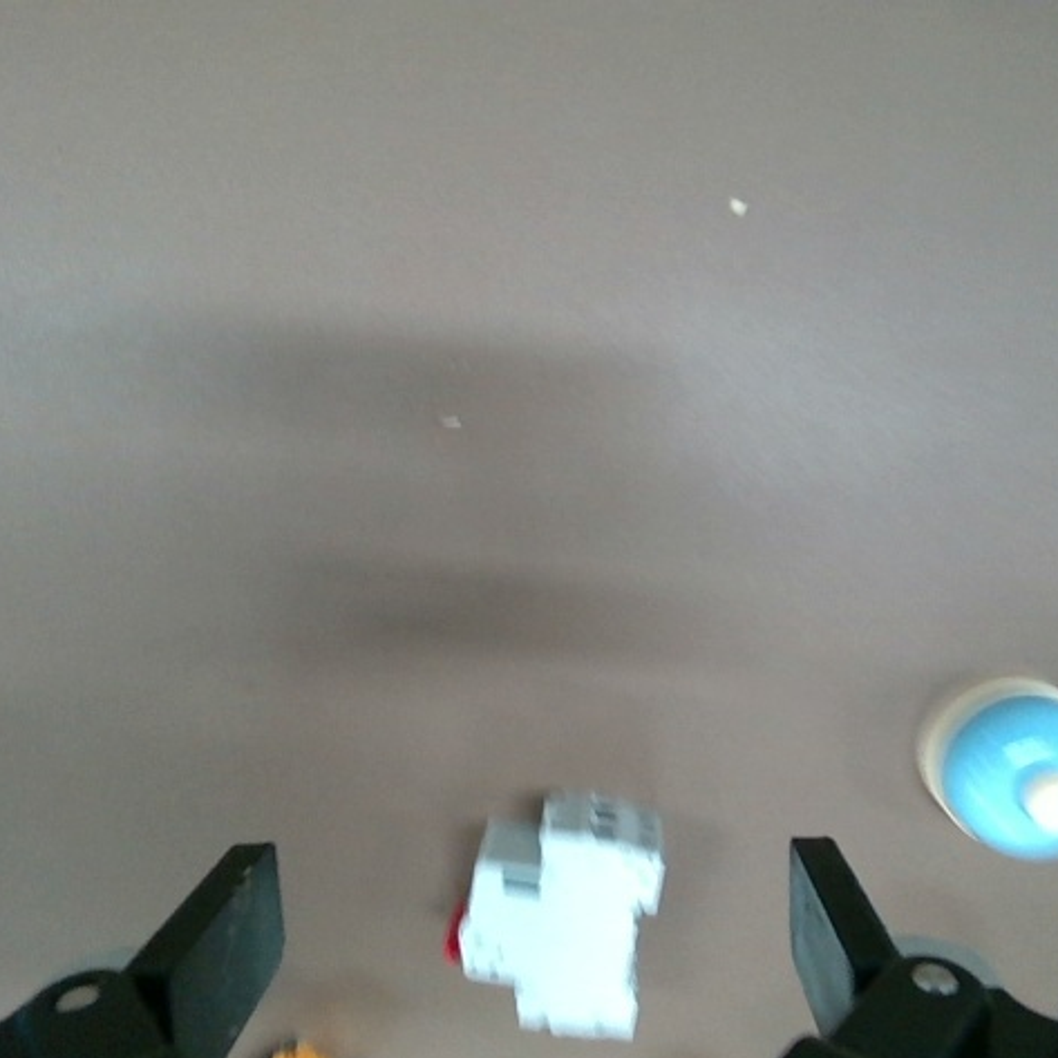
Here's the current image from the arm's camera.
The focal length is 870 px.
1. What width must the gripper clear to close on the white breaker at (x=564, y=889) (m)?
0.061 metres
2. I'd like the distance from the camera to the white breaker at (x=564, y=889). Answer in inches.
12.2 inches
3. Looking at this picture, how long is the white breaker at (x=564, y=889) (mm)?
87 millimetres
